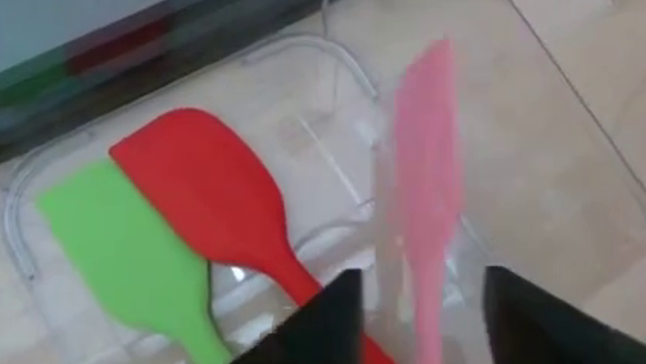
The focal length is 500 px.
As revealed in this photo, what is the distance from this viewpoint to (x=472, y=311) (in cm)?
16.1

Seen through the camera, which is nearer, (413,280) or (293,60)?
(413,280)

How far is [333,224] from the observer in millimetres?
168

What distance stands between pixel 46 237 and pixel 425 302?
122mm

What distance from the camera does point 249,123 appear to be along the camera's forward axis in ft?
0.578

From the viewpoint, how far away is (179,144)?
0.167m

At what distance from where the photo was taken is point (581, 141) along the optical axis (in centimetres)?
17.5

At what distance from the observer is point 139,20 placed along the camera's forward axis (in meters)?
0.173

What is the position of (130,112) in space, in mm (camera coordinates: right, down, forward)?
(-65, -24, 176)

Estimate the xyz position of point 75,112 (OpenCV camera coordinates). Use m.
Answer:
(-0.082, -0.023, 0.173)

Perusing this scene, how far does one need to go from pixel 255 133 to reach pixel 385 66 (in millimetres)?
53

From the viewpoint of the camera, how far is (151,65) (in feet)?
0.580

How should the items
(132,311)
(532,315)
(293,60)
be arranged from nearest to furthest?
(532,315)
(132,311)
(293,60)

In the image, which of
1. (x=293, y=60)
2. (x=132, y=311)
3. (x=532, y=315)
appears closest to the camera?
(x=532, y=315)

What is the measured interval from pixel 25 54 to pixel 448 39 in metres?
0.144

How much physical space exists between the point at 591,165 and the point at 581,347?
0.130 meters

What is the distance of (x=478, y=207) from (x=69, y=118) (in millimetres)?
142

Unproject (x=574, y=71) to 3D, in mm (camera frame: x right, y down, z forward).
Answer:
(97, -43, 182)

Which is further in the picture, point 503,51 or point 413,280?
point 503,51

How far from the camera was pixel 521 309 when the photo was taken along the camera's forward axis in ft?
0.257

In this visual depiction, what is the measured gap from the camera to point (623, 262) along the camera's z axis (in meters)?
0.165
